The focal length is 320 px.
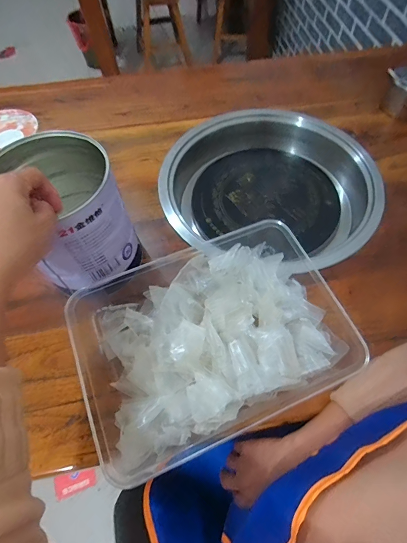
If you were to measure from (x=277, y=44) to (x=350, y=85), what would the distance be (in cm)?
155.7

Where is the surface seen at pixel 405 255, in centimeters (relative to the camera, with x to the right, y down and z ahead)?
(32.1, -2.6, 48.7)

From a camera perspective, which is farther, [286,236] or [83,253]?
[286,236]

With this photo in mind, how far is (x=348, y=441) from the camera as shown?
0.29 metres

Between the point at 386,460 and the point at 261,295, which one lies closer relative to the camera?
the point at 386,460

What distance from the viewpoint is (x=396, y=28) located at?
1072mm

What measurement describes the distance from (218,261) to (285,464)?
0.826 feet

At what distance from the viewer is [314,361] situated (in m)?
0.38

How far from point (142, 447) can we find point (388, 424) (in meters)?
0.25

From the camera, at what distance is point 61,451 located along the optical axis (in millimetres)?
376

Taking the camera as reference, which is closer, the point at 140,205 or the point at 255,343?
the point at 255,343

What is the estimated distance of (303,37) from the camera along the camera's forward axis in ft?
5.69

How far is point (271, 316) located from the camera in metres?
0.41

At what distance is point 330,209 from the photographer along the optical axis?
0.59 metres

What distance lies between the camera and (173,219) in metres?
0.54

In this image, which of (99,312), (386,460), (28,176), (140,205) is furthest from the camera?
(140,205)

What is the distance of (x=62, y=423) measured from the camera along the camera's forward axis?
1.279 feet

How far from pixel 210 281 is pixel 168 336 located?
0.09 metres

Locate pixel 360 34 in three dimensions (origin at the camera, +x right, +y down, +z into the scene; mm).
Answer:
(633, -947, 1259)

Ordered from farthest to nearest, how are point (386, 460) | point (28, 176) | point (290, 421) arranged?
point (290, 421) → point (28, 176) → point (386, 460)

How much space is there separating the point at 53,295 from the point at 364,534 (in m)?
0.44

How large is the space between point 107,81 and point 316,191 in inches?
21.14

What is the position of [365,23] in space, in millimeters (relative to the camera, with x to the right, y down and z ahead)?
(620, -943, 1194)
